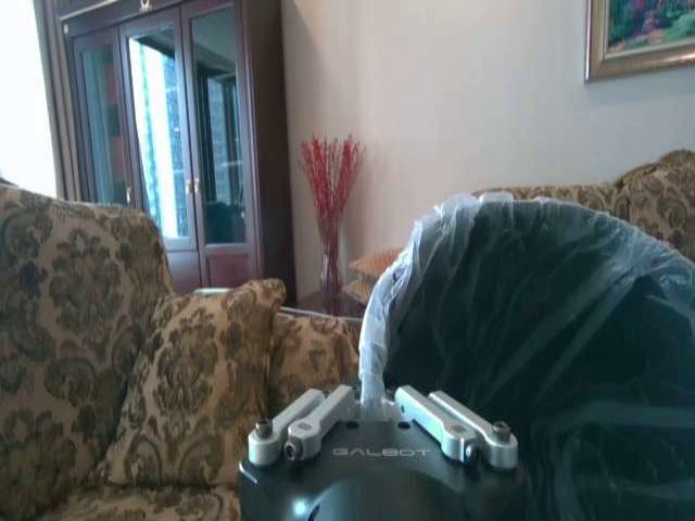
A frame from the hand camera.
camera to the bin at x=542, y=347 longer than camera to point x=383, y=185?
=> No
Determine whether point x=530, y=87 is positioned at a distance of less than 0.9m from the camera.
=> No
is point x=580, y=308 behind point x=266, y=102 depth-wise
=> No
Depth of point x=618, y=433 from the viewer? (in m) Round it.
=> 0.2m
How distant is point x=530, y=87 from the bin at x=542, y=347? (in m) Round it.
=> 2.1m
